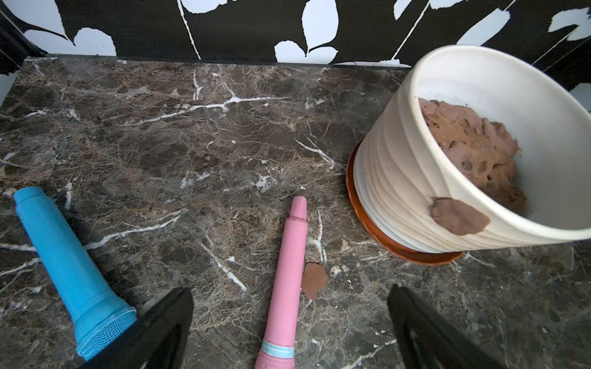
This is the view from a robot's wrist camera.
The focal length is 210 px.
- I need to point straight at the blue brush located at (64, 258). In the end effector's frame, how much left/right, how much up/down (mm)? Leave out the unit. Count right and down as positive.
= (-250, 89)
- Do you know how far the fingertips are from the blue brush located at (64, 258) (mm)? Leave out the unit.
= 285
